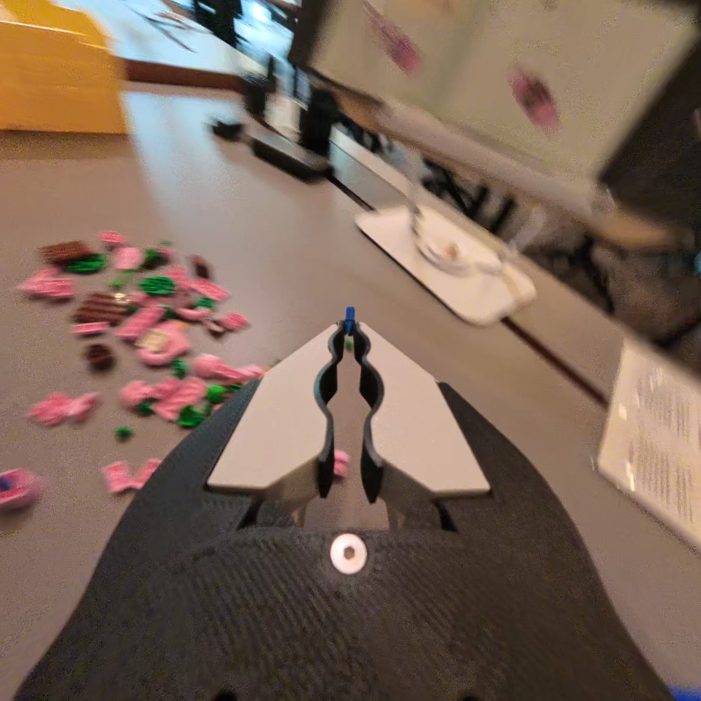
**Question:** camera to the spot at pixel 664,667 longer than camera to the printed sheet @ 656,436? True or false?
**Answer:** false

**Question:** From the camera, how far is the white tray @ 466,280? (Unit: millimeters)
**Answer:** 375

**Question:** Give the depth of the spot at pixel 589,538 relative to the camera. (Unit: millimeters)
**Answer:** 204

